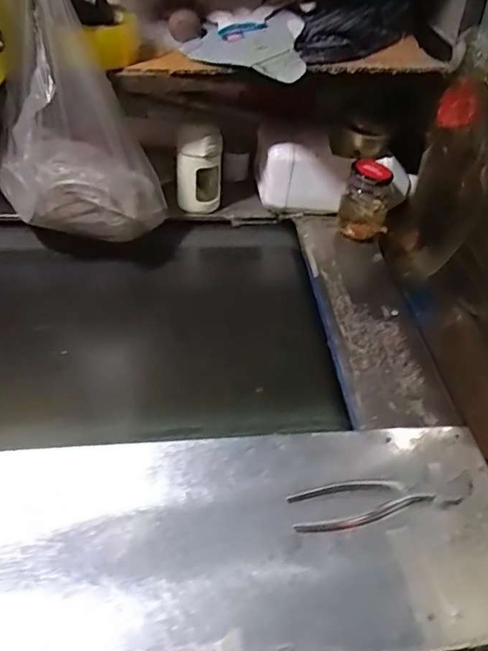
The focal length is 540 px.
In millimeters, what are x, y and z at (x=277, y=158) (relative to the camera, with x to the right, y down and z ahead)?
(58, -287, 927)

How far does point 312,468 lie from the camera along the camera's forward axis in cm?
58.2

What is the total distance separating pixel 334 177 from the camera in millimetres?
959

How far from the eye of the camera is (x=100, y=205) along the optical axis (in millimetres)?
768

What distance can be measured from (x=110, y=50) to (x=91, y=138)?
0.125m

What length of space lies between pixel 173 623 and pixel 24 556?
0.489ft

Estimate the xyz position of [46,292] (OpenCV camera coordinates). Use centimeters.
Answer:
(-29.0, -4.9, 83.3)

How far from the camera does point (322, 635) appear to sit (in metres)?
0.470

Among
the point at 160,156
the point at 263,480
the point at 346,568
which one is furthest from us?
the point at 160,156

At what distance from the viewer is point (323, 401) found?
68.4 cm

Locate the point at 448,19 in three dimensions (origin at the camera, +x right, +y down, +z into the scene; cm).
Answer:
(35.5, -53.2, 89.8)

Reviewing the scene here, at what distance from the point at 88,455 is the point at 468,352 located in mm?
603

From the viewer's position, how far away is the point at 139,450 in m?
0.586

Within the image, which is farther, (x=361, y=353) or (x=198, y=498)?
(x=361, y=353)

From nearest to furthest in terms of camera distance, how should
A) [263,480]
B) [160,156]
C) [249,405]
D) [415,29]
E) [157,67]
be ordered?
[263,480] → [249,405] → [157,67] → [415,29] → [160,156]

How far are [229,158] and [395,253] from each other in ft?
1.206

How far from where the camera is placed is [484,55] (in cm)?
73.7

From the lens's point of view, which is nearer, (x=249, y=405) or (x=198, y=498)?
(x=198, y=498)

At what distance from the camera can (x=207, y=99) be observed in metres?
0.984

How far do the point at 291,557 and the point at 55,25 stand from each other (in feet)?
2.269

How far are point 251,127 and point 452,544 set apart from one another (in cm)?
80.6

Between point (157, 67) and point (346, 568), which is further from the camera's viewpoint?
point (157, 67)

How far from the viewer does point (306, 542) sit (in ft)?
1.739
